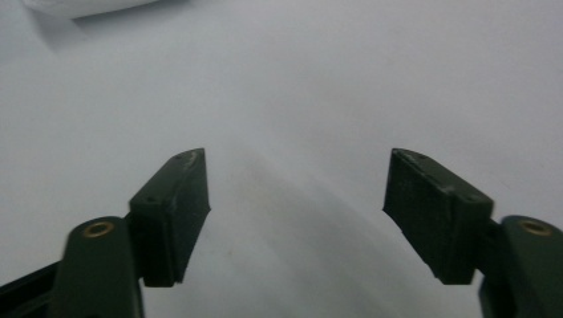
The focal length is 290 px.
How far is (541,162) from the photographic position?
14.5cm

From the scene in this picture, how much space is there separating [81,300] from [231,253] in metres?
0.080

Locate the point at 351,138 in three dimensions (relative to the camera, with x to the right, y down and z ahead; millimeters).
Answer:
(37, -11, 153)

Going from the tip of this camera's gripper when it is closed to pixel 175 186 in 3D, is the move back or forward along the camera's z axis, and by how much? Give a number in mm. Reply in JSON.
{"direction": "back", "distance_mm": 40}

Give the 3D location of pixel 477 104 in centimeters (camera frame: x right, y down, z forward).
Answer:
(11.2, -3.1, 16.3)

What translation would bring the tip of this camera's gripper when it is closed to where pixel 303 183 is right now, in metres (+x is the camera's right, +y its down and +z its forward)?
(0.002, 0.005, 0.028)

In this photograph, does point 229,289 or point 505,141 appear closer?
point 229,289

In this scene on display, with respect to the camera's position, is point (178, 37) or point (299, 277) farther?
point (178, 37)

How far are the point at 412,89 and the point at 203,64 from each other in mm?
127

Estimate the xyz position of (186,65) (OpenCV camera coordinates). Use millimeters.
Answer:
(-59, -58, 179)

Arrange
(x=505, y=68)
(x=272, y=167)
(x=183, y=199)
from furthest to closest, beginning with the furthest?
(x=505, y=68), (x=272, y=167), (x=183, y=199)

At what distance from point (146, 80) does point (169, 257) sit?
0.140 metres

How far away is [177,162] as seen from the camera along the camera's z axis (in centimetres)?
8.7

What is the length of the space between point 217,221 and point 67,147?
0.092 metres

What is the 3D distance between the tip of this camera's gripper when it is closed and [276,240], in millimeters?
34

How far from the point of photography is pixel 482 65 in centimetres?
17.8

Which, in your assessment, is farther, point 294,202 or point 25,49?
point 25,49

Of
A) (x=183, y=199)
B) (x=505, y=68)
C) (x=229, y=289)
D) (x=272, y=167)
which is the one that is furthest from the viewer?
(x=505, y=68)

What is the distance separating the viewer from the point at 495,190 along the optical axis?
138mm

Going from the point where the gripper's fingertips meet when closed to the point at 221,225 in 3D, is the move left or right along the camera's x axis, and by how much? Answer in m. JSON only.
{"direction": "left", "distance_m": 0.036}

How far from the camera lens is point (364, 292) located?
0.116 m

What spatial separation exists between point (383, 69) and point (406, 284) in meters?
0.122

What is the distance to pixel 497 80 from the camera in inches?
6.76

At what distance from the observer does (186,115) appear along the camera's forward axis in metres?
0.160

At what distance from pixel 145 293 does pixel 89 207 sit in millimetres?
51

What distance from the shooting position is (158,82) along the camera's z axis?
0.173 meters

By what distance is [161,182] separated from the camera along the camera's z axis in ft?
0.243
